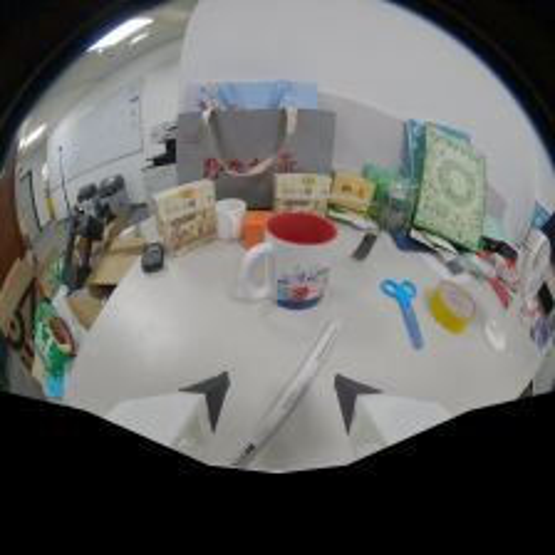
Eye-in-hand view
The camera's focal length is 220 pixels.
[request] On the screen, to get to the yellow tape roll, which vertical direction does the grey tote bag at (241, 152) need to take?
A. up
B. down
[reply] B
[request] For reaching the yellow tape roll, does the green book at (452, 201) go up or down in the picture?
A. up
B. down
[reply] B
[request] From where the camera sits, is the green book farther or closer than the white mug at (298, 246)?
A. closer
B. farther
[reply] B
